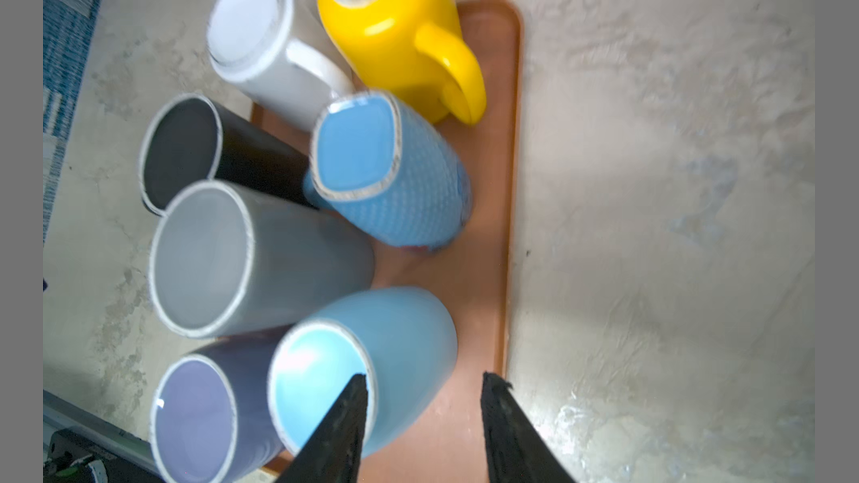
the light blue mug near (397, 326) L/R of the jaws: left
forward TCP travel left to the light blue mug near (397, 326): 0.04 meters
